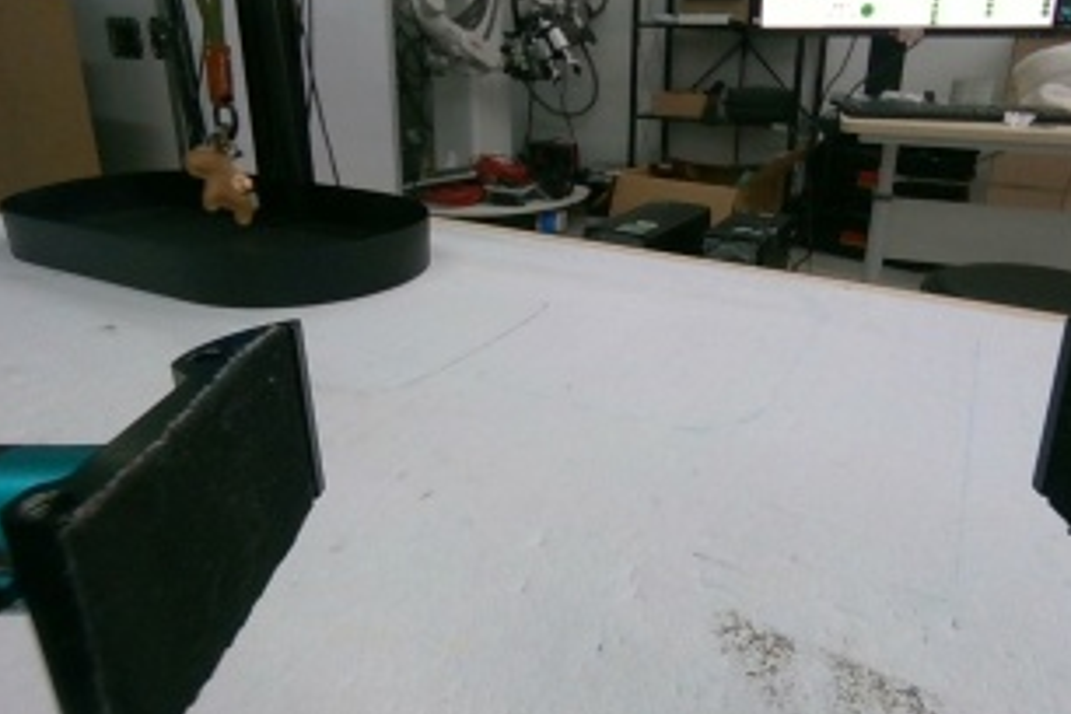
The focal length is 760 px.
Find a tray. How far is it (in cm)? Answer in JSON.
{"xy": [68, 236], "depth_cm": 42.4}
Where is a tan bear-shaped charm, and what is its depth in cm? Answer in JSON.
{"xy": [211, 166], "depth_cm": 49.0}
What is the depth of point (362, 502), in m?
0.230
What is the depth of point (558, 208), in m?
3.064
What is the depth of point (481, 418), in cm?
28.2
